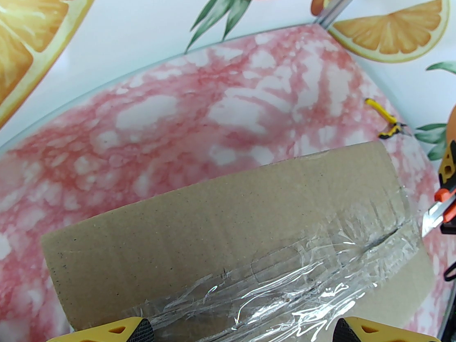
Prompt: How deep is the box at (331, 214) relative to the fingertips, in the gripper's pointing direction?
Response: About 67 millimeters along the axis.

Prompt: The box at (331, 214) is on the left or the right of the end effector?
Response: Hmm, right.

